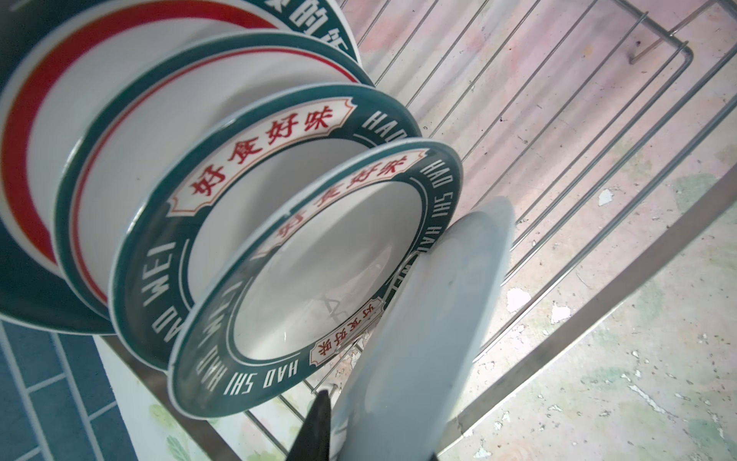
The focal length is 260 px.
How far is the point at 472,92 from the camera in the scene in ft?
0.715

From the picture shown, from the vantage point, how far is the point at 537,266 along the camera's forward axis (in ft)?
0.726

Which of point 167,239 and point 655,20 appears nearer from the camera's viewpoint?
point 167,239

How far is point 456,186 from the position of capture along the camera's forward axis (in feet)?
0.483

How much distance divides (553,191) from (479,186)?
0.190 feet

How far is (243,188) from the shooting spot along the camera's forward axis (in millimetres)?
105

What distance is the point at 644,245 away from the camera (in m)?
0.205

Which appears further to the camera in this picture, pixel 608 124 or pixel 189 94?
pixel 608 124

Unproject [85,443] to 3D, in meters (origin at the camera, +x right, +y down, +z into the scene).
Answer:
(-0.353, 0.229, 0.331)

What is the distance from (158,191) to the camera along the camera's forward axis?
0.082 meters

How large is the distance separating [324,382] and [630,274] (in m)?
0.286

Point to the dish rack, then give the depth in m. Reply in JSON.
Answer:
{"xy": [558, 140], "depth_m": 0.209}

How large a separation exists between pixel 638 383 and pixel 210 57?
1.158 feet

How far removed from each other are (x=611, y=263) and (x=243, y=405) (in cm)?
28.9

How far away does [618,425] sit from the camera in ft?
0.724

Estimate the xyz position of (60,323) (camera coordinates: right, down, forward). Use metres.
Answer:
(-0.139, 0.031, 0.120)

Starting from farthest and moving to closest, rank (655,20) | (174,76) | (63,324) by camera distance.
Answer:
1. (655,20)
2. (63,324)
3. (174,76)

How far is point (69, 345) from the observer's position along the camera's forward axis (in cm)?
34.7
